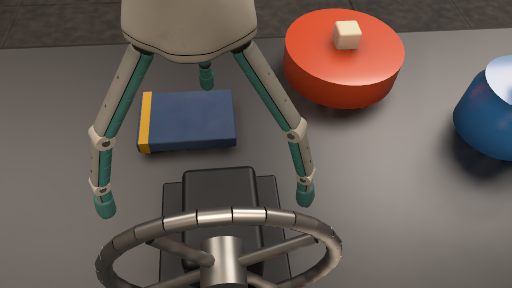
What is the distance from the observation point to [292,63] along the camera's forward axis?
566 mm

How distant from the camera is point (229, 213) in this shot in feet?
0.749

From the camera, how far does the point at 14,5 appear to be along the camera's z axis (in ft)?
6.799

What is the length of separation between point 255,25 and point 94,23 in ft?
6.702

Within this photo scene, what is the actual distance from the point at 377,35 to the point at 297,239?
0.433 m

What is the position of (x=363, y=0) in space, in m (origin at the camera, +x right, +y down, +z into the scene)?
(0.613, -0.818, 2.202)

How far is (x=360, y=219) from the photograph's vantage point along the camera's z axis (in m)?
0.463

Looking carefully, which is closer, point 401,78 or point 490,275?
point 490,275

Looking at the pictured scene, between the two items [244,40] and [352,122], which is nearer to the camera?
[244,40]

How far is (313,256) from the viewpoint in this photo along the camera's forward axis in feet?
1.424

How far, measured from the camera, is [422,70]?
0.626m

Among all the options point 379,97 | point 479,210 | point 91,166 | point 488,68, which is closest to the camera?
point 91,166

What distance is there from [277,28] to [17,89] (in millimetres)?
1610

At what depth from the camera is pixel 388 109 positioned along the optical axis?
1.877ft

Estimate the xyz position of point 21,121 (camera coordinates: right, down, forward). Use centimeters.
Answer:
(-32.6, -3.1, 53.7)

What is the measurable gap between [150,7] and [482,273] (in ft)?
1.438

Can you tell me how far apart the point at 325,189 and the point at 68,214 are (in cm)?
31.1

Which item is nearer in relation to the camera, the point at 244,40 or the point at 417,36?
the point at 244,40

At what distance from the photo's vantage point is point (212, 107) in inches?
21.14

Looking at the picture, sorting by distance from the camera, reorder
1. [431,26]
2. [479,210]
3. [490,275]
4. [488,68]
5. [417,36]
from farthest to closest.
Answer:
[431,26] > [417,36] > [488,68] > [479,210] > [490,275]

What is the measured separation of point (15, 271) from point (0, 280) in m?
0.015

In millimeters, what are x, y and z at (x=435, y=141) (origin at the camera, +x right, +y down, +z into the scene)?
(250, -3, 539)

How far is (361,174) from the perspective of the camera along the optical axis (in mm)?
502
